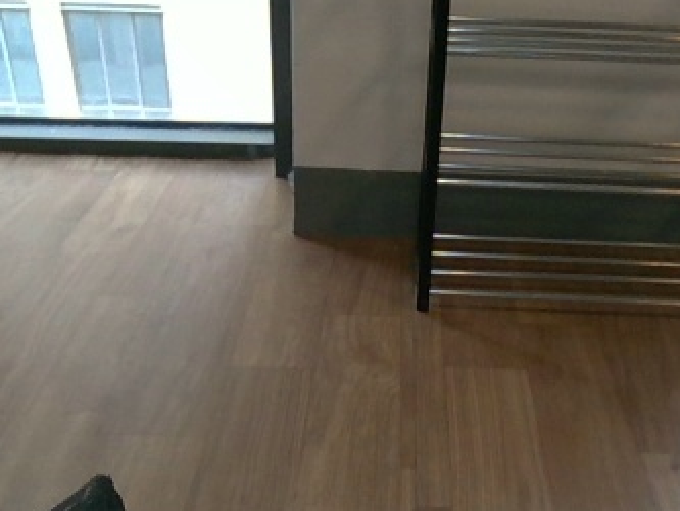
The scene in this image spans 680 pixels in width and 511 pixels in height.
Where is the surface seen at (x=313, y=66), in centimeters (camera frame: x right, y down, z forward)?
(-3.6, -26.4, 118.0)

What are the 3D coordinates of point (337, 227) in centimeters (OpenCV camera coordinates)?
(-0.3, -4.2, 130.2)

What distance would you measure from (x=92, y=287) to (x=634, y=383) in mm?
770

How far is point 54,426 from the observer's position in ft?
3.02

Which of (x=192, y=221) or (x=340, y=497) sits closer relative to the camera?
(x=340, y=497)

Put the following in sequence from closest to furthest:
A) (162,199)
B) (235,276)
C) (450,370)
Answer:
(450,370) → (235,276) → (162,199)

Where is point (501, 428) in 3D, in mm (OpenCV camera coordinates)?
(181, 194, 896)

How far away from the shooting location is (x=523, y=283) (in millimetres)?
1166

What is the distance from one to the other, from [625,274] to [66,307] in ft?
2.65

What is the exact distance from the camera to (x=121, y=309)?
3.774ft

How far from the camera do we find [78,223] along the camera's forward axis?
4.670ft

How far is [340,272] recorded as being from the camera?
4.082 feet

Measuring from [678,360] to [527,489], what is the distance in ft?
1.08

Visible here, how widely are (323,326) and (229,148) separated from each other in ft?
2.17

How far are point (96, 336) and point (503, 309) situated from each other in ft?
1.82

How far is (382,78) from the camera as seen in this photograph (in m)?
1.18

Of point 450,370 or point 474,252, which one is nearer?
point 450,370

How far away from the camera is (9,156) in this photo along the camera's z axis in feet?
5.69

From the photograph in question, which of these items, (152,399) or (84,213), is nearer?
(152,399)

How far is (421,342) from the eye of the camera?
106.1 centimetres

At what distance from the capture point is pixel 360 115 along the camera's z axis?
3.948ft

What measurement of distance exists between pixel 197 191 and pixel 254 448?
75.9 centimetres

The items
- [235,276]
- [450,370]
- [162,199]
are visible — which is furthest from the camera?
[162,199]
